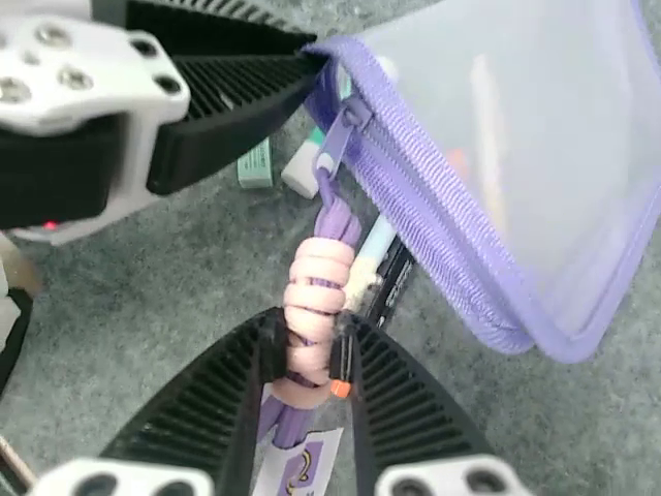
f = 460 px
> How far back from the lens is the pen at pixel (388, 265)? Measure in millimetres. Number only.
236
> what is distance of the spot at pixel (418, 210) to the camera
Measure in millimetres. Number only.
149
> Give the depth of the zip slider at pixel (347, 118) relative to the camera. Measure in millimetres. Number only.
147
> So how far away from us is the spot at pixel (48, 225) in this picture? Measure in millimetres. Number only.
102
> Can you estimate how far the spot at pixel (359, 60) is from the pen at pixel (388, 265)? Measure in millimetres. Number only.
117
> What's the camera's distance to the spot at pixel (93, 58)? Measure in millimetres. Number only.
85
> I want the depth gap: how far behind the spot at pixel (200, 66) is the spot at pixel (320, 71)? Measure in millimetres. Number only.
32
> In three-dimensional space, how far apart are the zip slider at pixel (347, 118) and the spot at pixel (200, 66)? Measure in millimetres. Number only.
48
